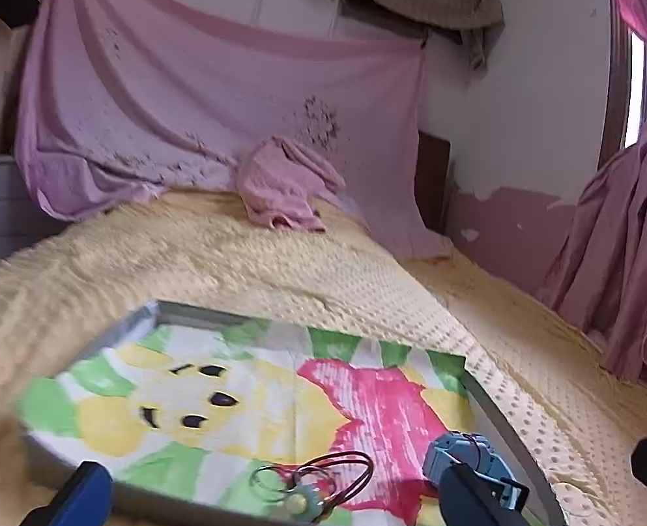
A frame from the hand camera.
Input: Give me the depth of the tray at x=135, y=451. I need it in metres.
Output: 0.212
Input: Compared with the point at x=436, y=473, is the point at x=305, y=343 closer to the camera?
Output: Nope.
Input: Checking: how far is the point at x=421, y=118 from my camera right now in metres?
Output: 1.814
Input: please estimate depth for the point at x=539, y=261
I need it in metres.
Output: 1.272
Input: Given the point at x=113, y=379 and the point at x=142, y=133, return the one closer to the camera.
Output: point at x=113, y=379
